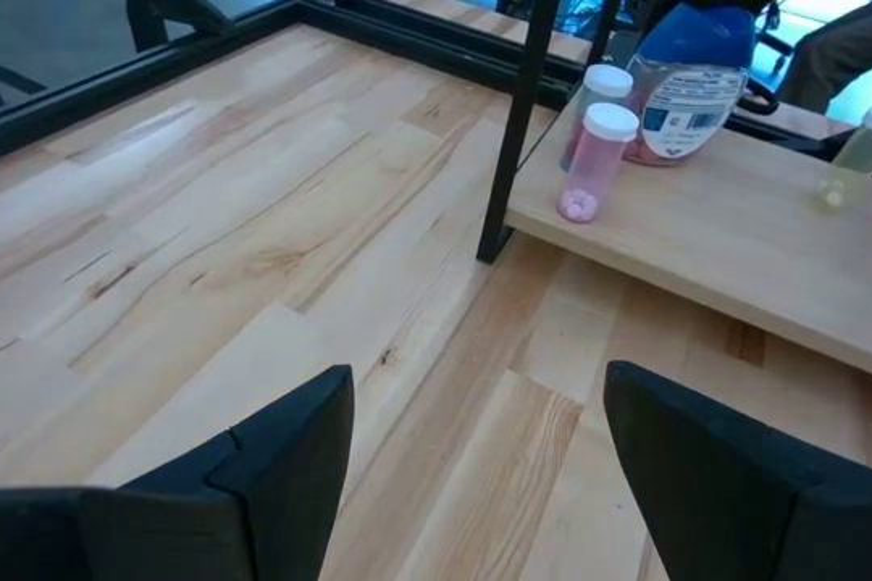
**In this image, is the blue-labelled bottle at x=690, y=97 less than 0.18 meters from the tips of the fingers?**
No.

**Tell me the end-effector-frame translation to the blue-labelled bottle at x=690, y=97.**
Right: 0.145 meters; up: 0.061 meters; forward: 0.239 meters.

